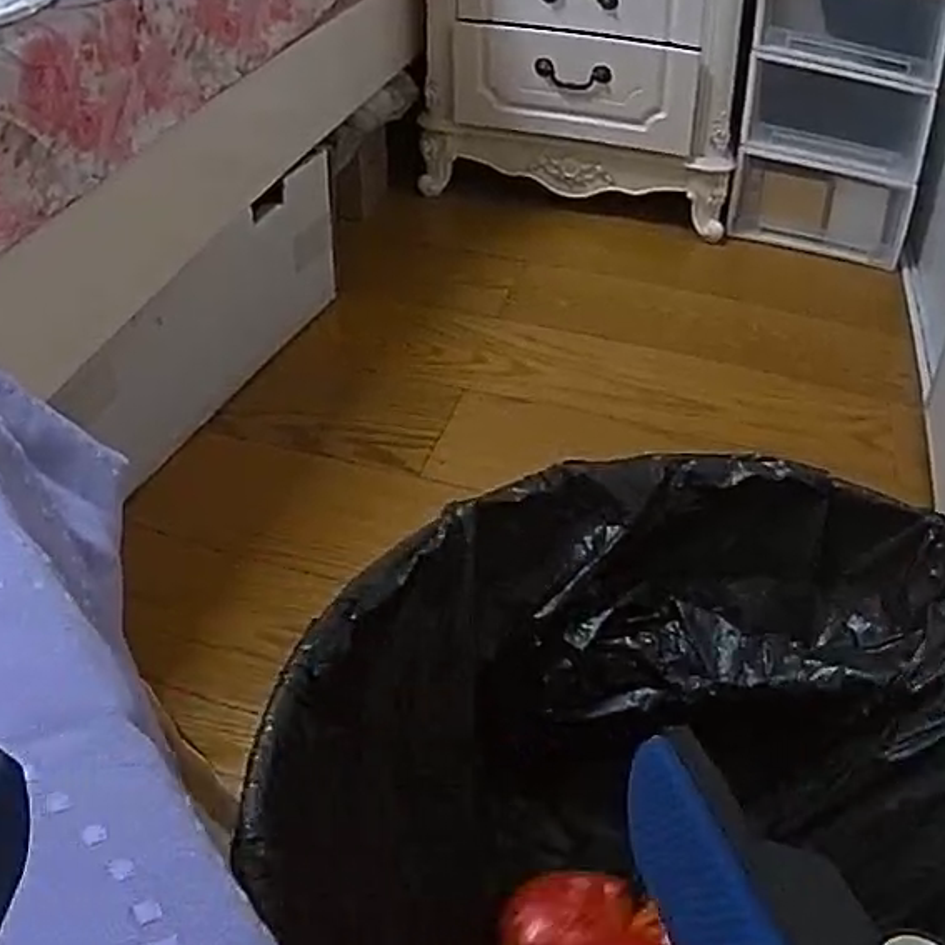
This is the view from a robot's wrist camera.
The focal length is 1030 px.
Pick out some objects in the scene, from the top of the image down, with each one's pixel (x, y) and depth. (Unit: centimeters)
white storage box: [799, 115], 147.4 cm
white storage box: [847, 217], 153.2 cm
white storage box: [270, 270], 131.3 cm

